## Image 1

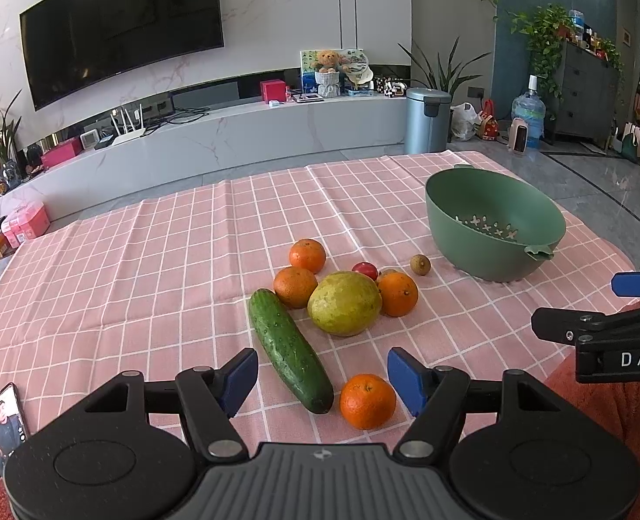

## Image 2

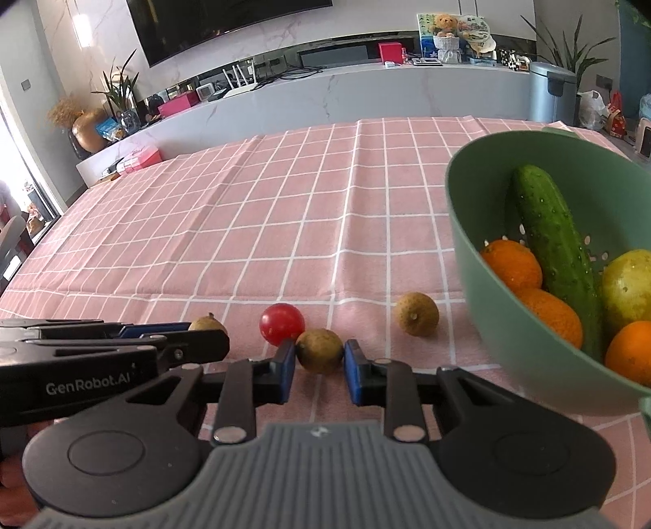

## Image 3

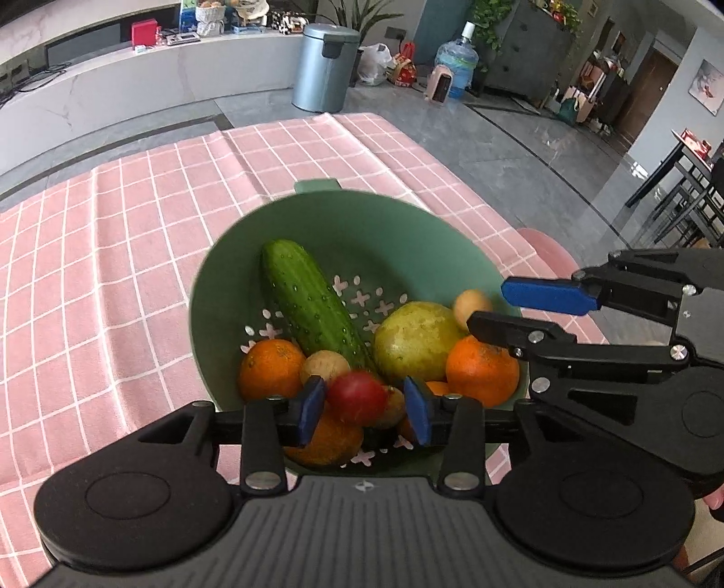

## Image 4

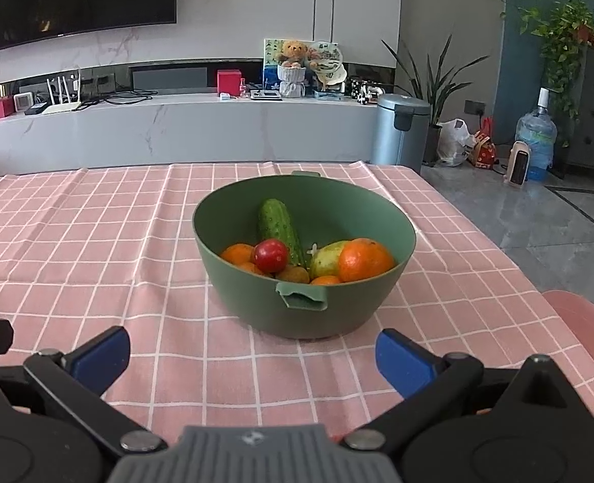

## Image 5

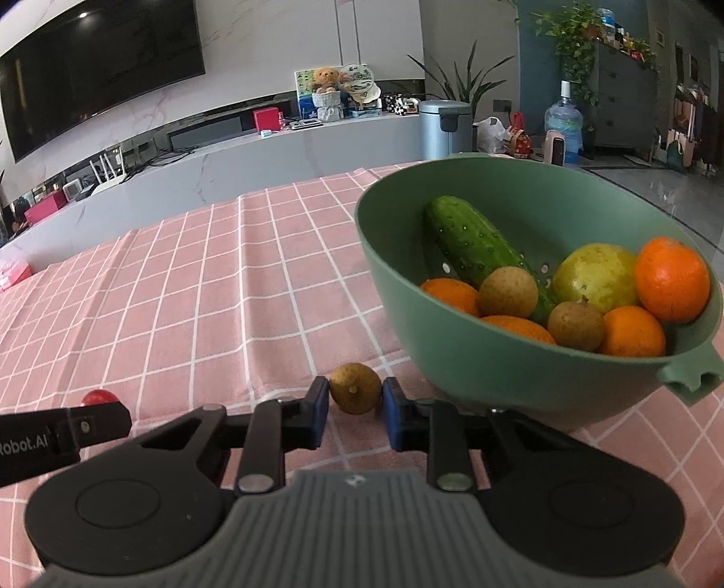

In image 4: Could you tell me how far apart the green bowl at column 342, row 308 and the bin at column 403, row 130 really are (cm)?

Looks like 139 centimeters.

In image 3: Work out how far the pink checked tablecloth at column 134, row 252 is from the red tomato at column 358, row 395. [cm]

approx 24 centimeters

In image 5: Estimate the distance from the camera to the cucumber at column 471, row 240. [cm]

About 17 centimeters.

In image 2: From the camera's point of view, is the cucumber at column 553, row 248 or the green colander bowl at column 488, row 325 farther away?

That's the cucumber.

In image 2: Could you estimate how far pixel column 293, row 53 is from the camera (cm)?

It's roughly 139 centimeters from the lens.

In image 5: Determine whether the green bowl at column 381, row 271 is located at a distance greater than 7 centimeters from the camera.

yes

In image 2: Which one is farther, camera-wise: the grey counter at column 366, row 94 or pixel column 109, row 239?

I'd go with the grey counter at column 366, row 94.

